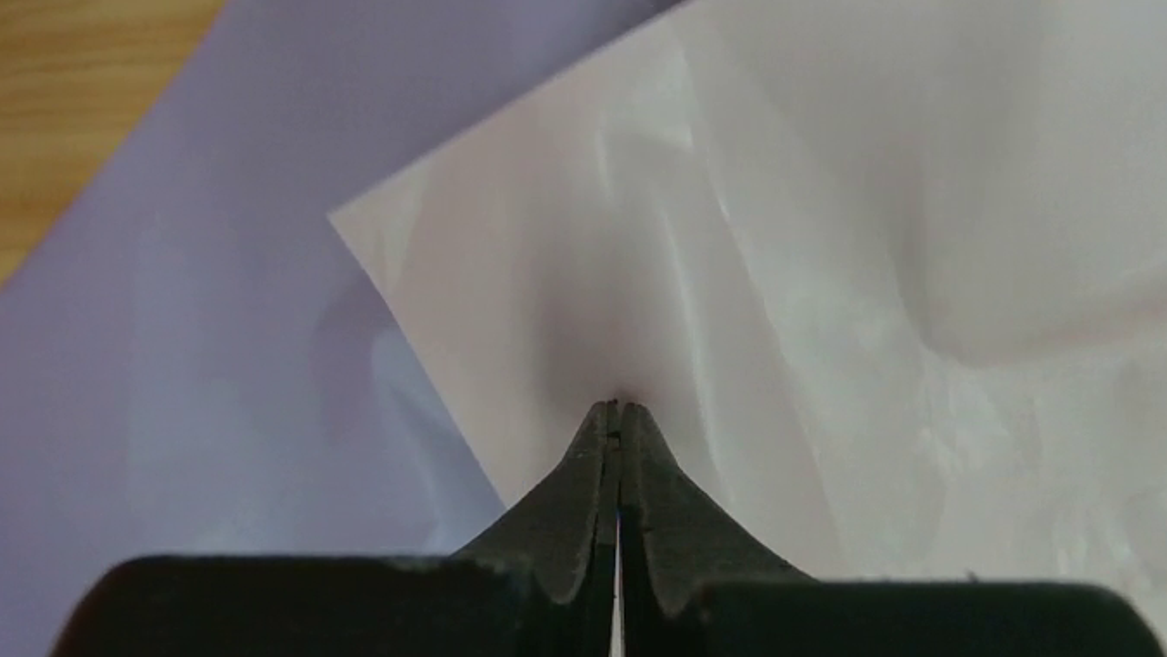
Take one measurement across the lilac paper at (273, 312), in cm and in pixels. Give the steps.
Actual span ≈ 11.8 cm
Opposite edges: (97, 178), (480, 471)
Span in the image = √((480 − 97)² + (471 − 178)²) = 482 px
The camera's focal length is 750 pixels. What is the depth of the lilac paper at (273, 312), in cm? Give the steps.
Distance from the camera = focal length × actual span ÷ span in the image = 750 × 11.8 ÷ 482 = 18.4 cm
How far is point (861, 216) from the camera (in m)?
0.170
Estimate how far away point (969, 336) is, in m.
0.170
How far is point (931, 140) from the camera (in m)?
0.165
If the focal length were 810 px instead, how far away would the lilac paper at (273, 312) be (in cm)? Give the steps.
Distance from the camera = focal length × actual span ÷ span in the image = 810 × 11.8 ÷ 482 = 19.8 cm
